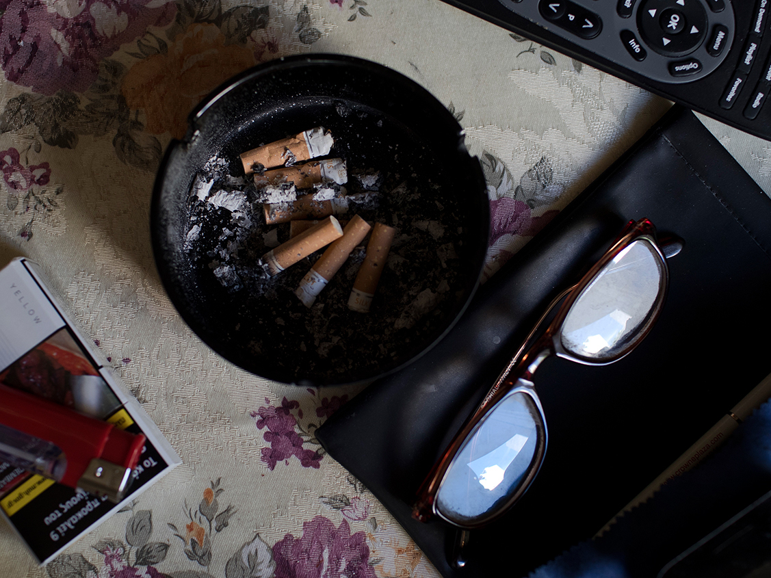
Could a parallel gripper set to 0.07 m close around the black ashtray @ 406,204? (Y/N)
N
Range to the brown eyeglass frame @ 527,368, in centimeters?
Approximately 19.4 cm
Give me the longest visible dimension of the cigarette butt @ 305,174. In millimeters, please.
Approximately 32 mm
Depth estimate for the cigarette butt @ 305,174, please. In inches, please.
Approximately 7.7 in
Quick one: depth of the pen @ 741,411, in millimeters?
Approximately 195 mm
